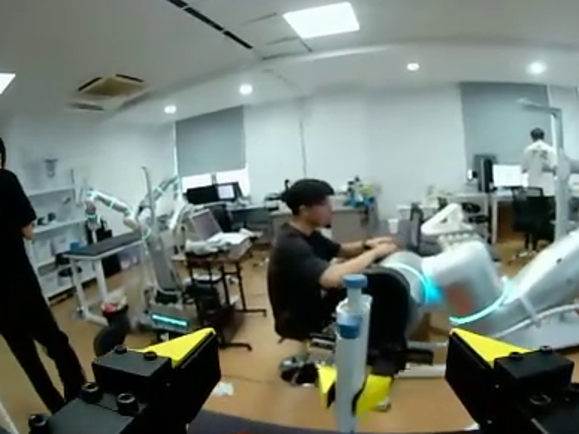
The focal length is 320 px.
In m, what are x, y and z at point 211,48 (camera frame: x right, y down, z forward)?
(-0.865, -1.745, 2.912)

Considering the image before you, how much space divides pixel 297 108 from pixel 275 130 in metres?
0.548

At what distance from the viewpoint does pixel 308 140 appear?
515.8 cm

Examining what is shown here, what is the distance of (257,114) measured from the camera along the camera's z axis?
17.691ft

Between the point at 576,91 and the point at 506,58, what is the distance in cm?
229.2

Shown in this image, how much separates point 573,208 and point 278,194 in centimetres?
434.4

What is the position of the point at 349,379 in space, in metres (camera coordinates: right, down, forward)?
(0.045, 0.131, 0.227)

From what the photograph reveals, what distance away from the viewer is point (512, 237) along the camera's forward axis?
3933 mm

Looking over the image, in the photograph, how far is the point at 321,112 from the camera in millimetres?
5019

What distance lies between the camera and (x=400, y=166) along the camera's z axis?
4747 mm

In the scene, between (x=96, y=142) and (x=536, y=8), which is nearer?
(x=536, y=8)

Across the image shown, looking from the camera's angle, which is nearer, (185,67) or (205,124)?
(185,67)

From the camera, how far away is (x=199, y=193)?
5.701 meters

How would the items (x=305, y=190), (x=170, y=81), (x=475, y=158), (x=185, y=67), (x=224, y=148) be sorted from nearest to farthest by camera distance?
(x=305, y=190) < (x=185, y=67) < (x=170, y=81) < (x=475, y=158) < (x=224, y=148)

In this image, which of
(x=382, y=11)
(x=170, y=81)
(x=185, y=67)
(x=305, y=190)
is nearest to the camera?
(x=305, y=190)

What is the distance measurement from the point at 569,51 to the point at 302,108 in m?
4.162

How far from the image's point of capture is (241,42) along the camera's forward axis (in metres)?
2.871

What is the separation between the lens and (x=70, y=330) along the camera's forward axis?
2.528 metres

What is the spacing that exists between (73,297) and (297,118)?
4431mm

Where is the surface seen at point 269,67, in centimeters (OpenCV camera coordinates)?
(-27.8, -176.6, 347.5)

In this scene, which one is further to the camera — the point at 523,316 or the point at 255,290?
the point at 255,290

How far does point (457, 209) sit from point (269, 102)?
4.149 metres

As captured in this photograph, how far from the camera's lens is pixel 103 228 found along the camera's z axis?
4.445 m
